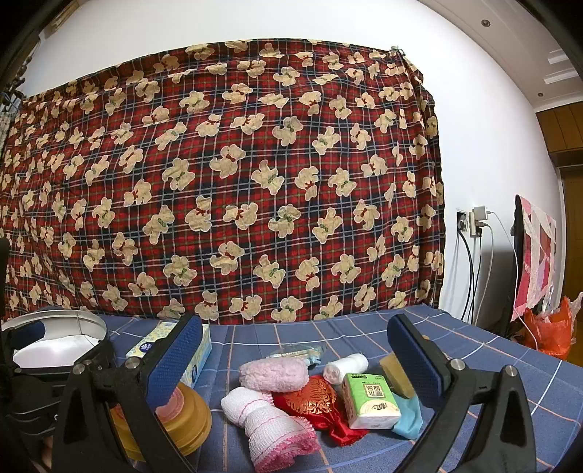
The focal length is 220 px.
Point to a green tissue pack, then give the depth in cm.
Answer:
[370,404], 16.6 cm

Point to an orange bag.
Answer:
(550, 327)

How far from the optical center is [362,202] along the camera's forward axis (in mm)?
533

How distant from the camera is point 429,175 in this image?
1.771 feet

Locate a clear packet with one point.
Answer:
[297,353]

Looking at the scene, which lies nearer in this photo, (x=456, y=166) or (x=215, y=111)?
(x=215, y=111)

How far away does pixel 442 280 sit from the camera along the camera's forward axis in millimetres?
582

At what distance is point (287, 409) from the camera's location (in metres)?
0.19

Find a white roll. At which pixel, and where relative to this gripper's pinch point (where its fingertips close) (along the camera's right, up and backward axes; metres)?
[346, 366], offset (0.067, -0.114, -0.130)

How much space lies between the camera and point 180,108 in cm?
41.5

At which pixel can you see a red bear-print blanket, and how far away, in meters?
[226, 189], 0.445 meters

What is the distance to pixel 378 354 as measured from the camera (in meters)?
0.34

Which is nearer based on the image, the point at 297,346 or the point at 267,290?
the point at 297,346

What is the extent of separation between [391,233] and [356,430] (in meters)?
0.51

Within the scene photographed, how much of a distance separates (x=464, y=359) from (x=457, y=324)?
0.17 meters

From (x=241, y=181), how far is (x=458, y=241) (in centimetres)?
72.3

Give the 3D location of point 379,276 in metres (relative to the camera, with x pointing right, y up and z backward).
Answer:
(0.228, -0.069, -0.562)

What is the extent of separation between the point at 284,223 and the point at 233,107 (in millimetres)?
312

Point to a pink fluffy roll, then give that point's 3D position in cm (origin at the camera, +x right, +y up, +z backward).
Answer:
[273, 373], at (-2.1, -12.4, -20.2)

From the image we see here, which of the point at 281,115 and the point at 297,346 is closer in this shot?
the point at 297,346

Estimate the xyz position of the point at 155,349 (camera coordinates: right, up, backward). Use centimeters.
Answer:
(-5.5, -4.0, -7.1)

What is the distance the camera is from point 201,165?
1.382 feet

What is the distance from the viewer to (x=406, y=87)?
533 mm
